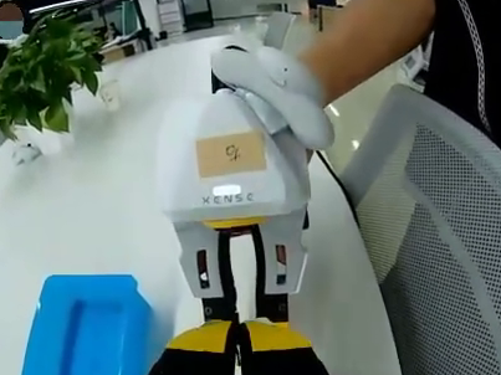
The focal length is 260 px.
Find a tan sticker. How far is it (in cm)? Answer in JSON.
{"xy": [235, 153], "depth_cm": 9.5}
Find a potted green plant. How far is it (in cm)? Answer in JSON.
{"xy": [59, 58], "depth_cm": 41.1}
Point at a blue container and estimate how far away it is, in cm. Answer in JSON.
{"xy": [88, 333], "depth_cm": 22.9}
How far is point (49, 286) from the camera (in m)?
0.222
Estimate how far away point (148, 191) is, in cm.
38.8
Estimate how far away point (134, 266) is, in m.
0.293
